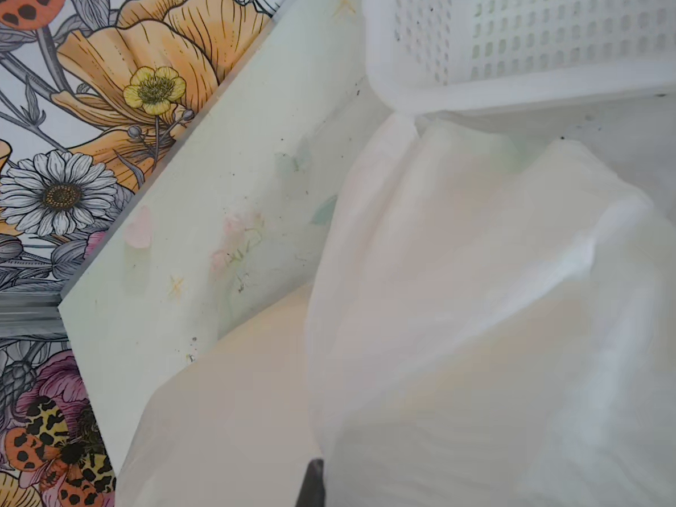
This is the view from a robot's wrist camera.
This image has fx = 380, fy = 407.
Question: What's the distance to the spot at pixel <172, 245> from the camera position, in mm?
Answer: Roughly 447 millimetres.

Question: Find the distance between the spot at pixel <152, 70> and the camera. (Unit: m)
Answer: Roughly 0.405 metres.

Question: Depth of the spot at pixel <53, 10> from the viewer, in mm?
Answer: Roughly 320 millimetres.

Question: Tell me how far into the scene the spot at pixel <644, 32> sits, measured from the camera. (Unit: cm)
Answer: Roughly 26.3 centimetres.

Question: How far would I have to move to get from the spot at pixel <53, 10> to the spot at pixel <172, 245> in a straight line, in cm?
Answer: Roughly 22.5 centimetres.

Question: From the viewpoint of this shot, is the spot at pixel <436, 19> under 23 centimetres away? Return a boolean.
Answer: False

